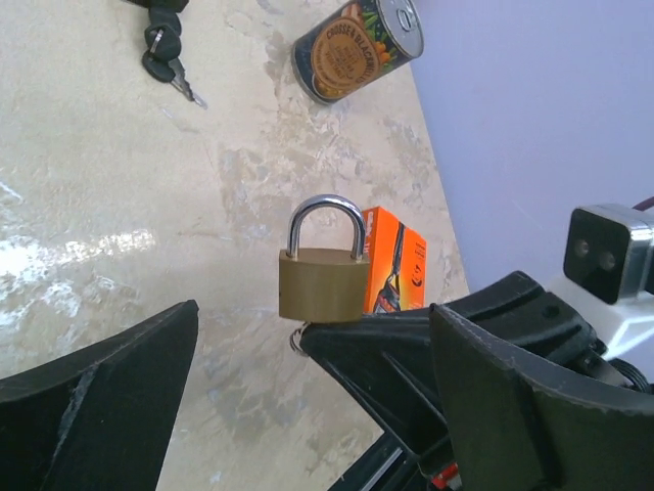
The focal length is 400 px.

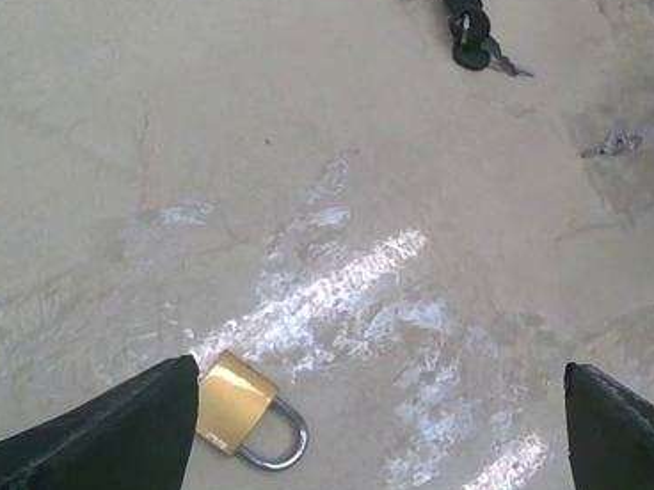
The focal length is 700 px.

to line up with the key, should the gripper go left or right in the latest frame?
right
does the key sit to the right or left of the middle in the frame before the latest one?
left
